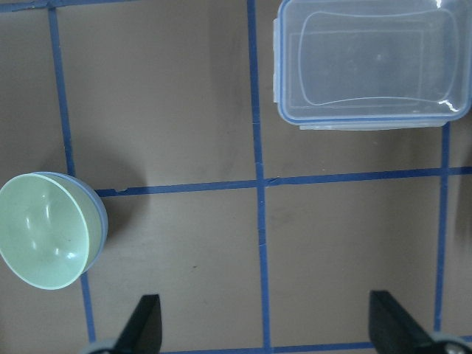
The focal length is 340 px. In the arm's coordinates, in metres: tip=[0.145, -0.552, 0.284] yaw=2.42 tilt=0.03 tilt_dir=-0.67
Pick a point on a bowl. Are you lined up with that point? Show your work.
Bowl: at (53, 217)
Going straight down, the gripper lands at: (253, 200)
Offset right in the image ≈ -0.266 m
Offset up in the image ≈ -0.020 m
Image right, in the arm's axes = (cos(yaw), sin(yaw)) = (cos(2.42), sin(2.42)) = (-0.751, 0.661)
Image up, in the arm's axes = (-sin(yaw), cos(yaw)) = (-0.661, -0.751)
Move = offset right · image right + offset up · image up = -0.266 · (-0.751, 0.661) + (-0.020) · (-0.661, -0.751) = (0.213, -0.161) m
Target = tip + move = (0.145, -0.552) + (0.213, -0.161) = (0.358, -0.713) m
Distance to move = √(0.213² + (-0.161)²) = 0.267 m
Lined up (within 0.02 m)? 0.267 ≥ 0.02, so no
